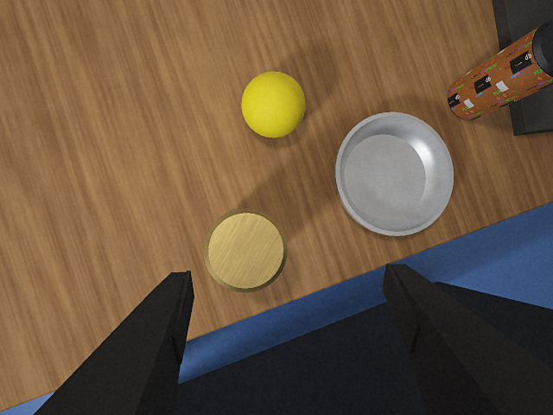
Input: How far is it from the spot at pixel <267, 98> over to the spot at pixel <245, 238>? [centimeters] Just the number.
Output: 14.6
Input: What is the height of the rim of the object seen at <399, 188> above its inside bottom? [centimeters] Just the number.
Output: 2.6
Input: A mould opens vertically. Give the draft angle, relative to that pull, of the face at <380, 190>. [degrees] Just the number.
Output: 90
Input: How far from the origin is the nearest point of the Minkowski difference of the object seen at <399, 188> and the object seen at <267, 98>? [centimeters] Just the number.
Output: 5.0
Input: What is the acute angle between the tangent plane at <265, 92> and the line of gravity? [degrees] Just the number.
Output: 69
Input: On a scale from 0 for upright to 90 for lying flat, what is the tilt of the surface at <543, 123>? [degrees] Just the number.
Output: 90
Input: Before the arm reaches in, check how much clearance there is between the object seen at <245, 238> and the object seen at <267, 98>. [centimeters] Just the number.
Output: 8.3
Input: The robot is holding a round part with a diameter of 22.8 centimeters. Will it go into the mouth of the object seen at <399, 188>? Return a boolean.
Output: False
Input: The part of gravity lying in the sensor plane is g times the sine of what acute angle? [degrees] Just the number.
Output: 8
